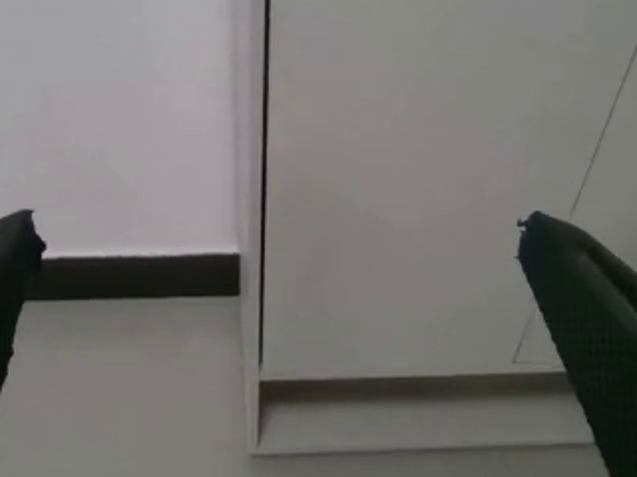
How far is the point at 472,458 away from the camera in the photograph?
604 millimetres

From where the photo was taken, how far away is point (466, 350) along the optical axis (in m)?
0.514

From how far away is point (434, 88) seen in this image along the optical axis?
1.218 feet

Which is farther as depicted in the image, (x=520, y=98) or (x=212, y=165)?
(x=212, y=165)

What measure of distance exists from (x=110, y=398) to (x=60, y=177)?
221 mm

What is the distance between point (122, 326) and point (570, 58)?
19.13 inches

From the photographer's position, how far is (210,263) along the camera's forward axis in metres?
0.680

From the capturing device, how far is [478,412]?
2.043ft

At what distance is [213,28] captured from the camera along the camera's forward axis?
55.0 centimetres

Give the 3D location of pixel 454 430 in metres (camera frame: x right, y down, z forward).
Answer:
(0.122, 0.177, 0.608)

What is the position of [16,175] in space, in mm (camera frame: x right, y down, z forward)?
(-296, -62, 596)

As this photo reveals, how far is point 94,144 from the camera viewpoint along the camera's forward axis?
0.591 m

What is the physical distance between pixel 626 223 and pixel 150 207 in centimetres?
41.9

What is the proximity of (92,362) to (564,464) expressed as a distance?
45.7cm

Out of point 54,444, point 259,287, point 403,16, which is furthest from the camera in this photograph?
point 54,444

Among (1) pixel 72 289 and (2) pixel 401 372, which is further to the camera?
(1) pixel 72 289

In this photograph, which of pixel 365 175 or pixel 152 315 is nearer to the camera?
pixel 365 175

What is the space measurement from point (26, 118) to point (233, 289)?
278mm

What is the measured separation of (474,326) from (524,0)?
0.241 m

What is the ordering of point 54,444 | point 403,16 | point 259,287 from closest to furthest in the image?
point 403,16
point 259,287
point 54,444

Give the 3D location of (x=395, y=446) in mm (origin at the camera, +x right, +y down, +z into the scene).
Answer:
(66, 188, 588)

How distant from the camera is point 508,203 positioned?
0.430 meters

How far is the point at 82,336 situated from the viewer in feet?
2.104
